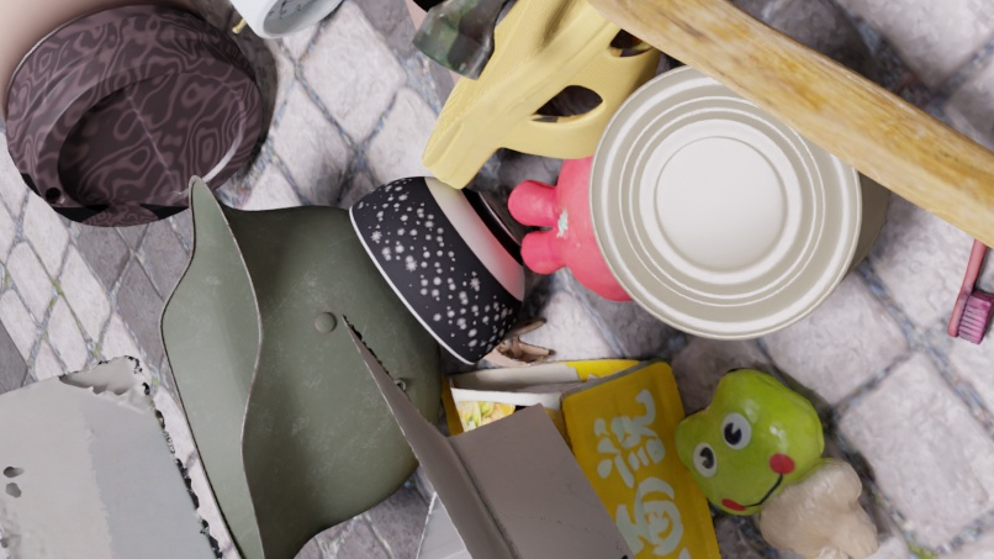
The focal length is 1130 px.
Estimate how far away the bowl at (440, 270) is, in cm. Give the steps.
Edges: (379, 186), (501, 342)
Real size ≈ 11.9 cm
Apparent size = √((501 - 379)² + (342 - 186)²) = 198 px
Distance from the camera = focal length × real size / apparent size = 1130 × 11.9 / 198 = 67.9 cm
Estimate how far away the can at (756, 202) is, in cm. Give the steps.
Edges: (601, 137), (837, 288)
Real size ≈ 12.9 cm
Apparent size = √((837 - 601)² + (288 - 137)²) = 280 px
Distance from the camera = focal length × real size / apparent size = 1130 × 12.9 / 280 = 52.1 cm
